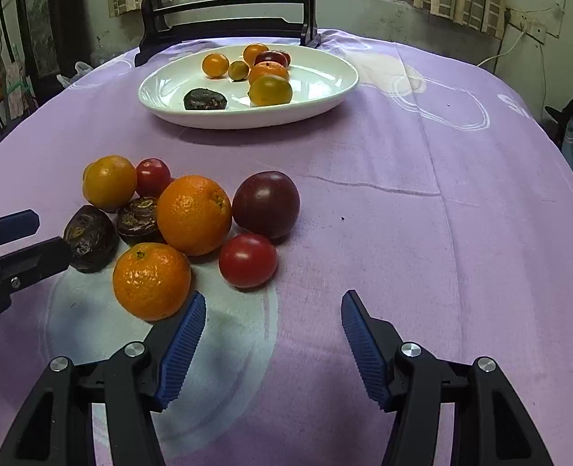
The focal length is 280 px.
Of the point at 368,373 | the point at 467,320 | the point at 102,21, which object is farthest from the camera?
the point at 102,21

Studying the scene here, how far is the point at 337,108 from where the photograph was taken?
0.899 ft

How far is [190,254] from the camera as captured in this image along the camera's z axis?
0.482 feet

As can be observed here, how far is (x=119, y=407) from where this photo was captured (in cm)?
4.9

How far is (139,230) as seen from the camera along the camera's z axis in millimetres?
149

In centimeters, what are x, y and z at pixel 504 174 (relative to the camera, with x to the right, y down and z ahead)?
(22.2, -5.7, 21.1)

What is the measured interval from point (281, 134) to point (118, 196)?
151 mm

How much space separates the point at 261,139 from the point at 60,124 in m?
0.323

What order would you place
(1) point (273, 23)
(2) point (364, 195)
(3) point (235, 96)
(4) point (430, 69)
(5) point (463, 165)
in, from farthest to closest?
(1) point (273, 23)
(4) point (430, 69)
(3) point (235, 96)
(5) point (463, 165)
(2) point (364, 195)

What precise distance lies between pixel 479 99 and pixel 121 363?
19.30 inches

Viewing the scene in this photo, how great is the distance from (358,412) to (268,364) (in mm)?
50

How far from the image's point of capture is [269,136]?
0.778 ft

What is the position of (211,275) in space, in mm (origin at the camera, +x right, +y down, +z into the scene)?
(-43, 24, 154)

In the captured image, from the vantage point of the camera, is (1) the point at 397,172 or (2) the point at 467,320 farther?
(1) the point at 397,172

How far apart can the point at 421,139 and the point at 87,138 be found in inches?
14.65

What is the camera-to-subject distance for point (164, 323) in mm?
89

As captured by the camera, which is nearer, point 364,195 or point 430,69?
point 364,195

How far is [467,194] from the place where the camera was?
7.71 inches

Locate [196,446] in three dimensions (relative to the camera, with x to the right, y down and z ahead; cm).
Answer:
(-4.0, 9.9, 9.5)

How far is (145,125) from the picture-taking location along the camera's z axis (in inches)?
10.19

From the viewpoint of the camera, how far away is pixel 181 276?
0.128 m

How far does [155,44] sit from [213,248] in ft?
1.875

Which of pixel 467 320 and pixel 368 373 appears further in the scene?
pixel 467 320
